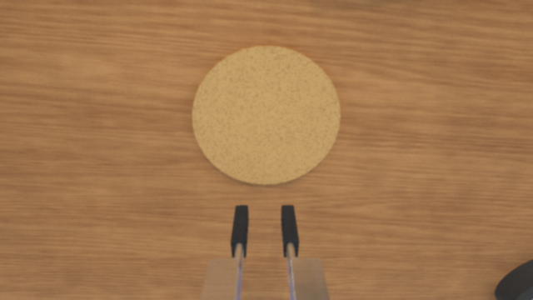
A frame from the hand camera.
gripper-frame offset to the coaster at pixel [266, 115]: right by 0.001m / up by 0.054m / forward by 0.023m
planar TCP move to pixel [331, 91]: right by 0.038m / up by 0.068m
hand lateral shift for pixel [508, 292]: right by 0.228m
tool tip to pixel [312, 12]: 0.112m
approach-axis distance from the jaw tips to pixel [331, 91]: 0.024m
Aim at pixel [508, 292] image vertical direction: down
